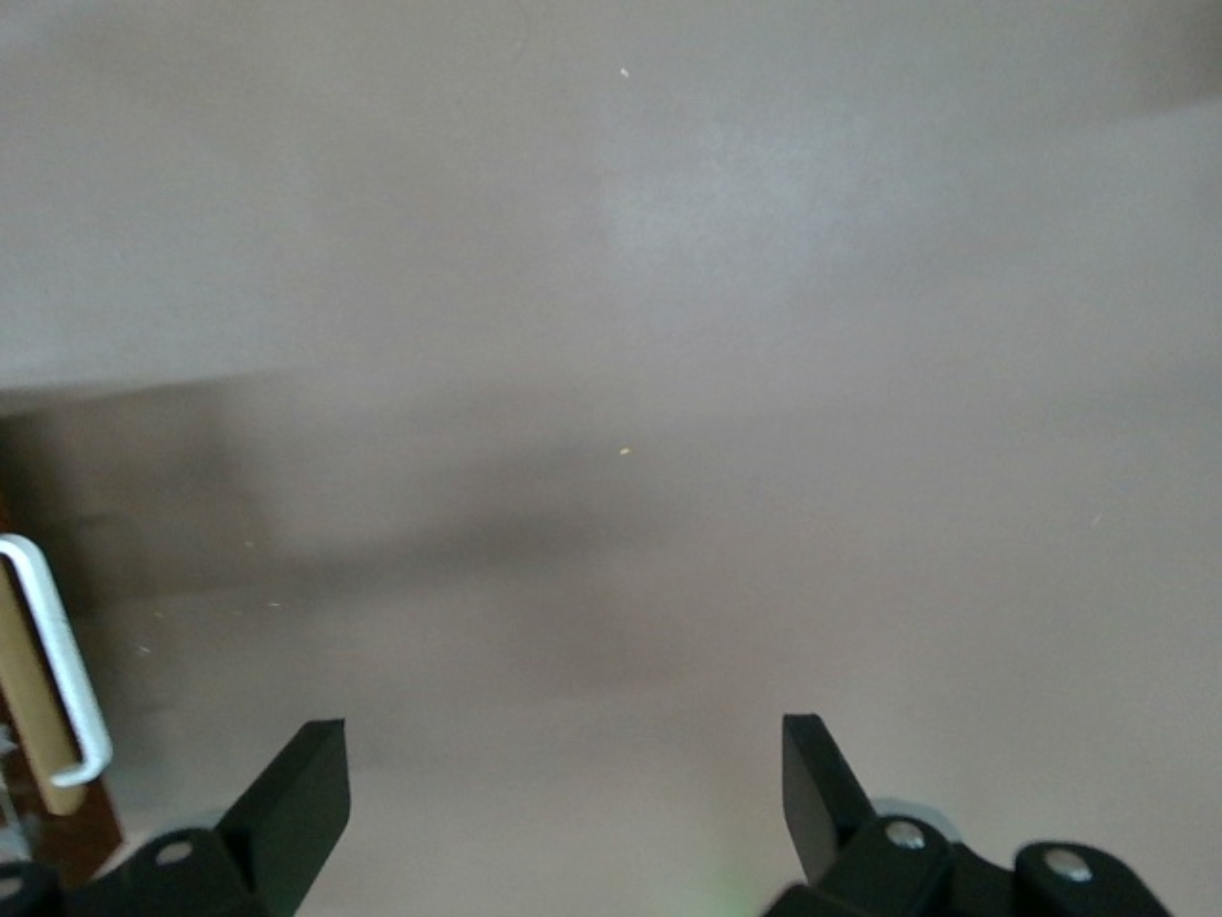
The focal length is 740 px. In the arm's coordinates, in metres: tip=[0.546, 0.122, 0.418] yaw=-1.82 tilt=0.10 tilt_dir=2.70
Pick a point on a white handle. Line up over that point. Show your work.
White handle: pixel (31, 568)
Where the gripper would land: (605, 425)
Offset right in the image ≈ -0.344 m
Offset up in the image ≈ -0.058 m
Image right, in the arm's axes = (cos(yaw), sin(yaw)) = (cos(-1.82), sin(-1.82)) = (-0.247, -0.969)
Image up, in the arm's axes = (-sin(yaw), cos(yaw)) = (0.969, -0.247)
Move = offset right × image right + offset up × image up = -0.344 × (-0.247, -0.969) + (-0.058) × (0.969, -0.247) = (0.029, 0.348) m
Goal = tip + move = (0.546, 0.122) + (0.029, 0.348) = (0.575, 0.470) m
Length of the move = √(0.029² + 0.348²) = 0.349 m
Lined up before the move (within 0.02 m)? 0.349 ≥ 0.02, so no
